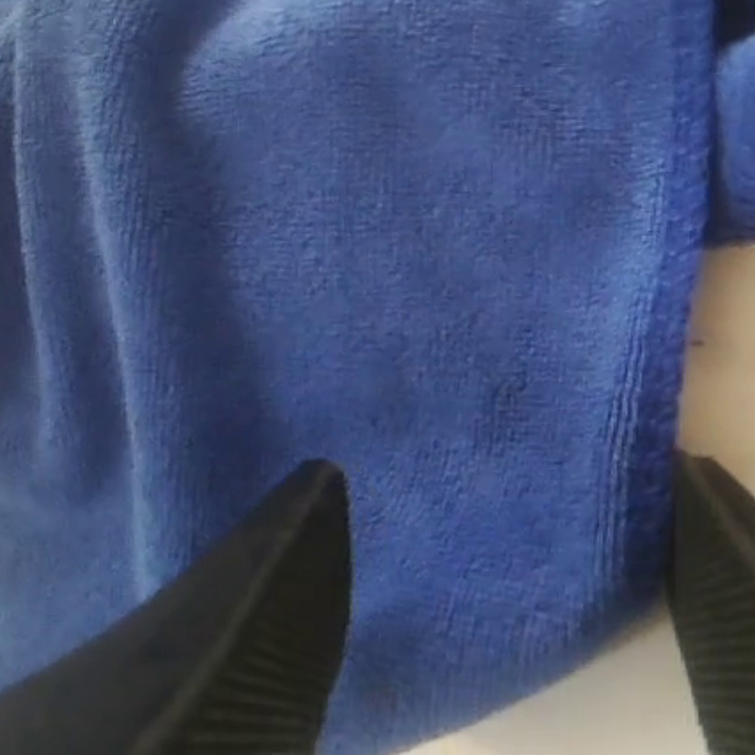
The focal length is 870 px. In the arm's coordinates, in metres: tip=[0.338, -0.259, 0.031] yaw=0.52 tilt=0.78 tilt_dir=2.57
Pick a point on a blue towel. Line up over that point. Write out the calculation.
Blue towel: at (362, 186)
Where the gripper would land: (512, 523)
Offset right in the image: about -0.018 m
Offset up in the image: about 0.049 m
Image right, in the arm's axes = (cos(yaw), sin(yaw)) = (cos(0.52), sin(0.52)) = (0.868, 0.497)
Image up, in the arm's axes = (-sin(yaw), cos(yaw)) = (-0.497, 0.868)
Move = offset right * image right + offset up * image up = -0.018 * (0.868, 0.497) + 0.049 * (-0.497, 0.868) = (-0.040, 0.034) m
Target = tip + move = (0.338, -0.259) + (-0.040, 0.034) = (0.298, -0.225) m
Length of the move = sqrt((-0.040)^2 + 0.034^2) = 0.052 m
Lined up before moving (within 0.02 m)? 0.052 >= 0.02, so no
